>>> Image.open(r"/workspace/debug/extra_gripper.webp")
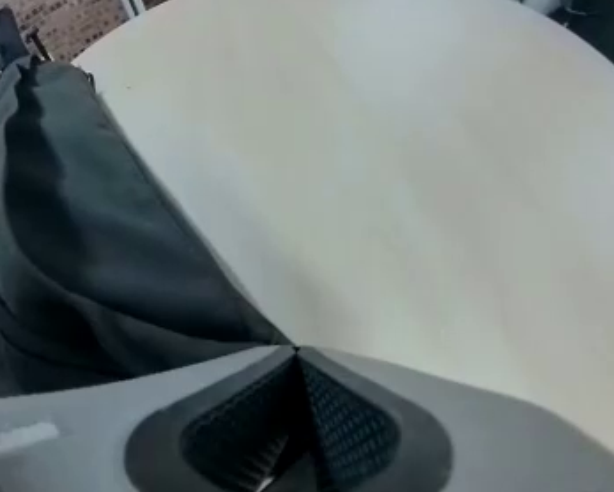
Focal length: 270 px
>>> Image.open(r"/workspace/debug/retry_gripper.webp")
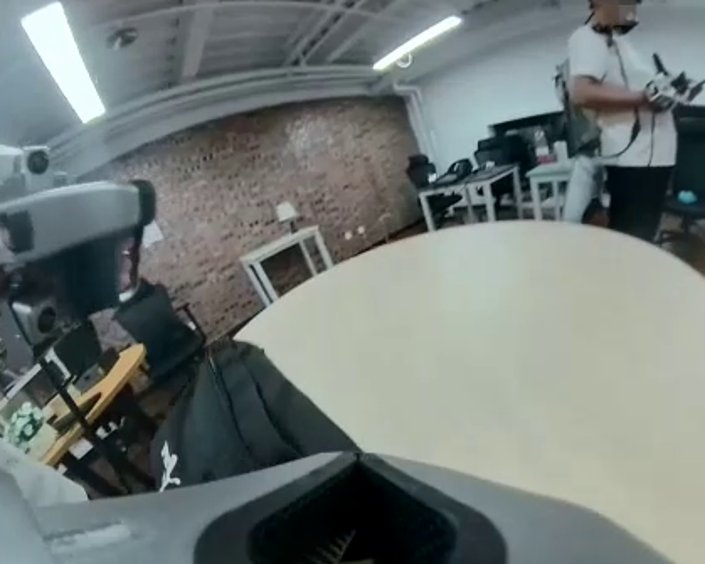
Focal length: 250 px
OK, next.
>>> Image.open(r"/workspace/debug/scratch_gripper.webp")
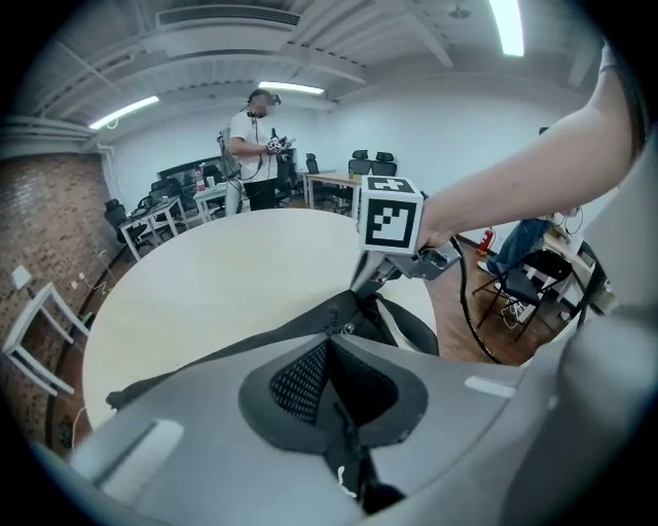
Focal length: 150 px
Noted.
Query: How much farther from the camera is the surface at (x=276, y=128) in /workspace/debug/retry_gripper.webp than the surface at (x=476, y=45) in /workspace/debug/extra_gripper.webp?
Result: 2.780 metres
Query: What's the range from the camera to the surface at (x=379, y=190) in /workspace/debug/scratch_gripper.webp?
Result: 0.172 metres
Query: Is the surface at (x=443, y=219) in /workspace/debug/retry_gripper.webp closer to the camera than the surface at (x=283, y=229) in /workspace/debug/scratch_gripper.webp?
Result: No
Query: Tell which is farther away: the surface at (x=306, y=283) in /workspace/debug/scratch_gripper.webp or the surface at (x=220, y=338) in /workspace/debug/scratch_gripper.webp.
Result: The surface at (x=306, y=283) in /workspace/debug/scratch_gripper.webp
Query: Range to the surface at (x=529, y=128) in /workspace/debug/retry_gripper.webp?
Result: 3.188 metres
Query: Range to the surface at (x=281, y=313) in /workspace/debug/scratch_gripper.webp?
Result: 0.275 metres
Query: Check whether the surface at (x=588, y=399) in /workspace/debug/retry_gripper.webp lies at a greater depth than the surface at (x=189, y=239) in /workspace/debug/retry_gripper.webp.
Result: No
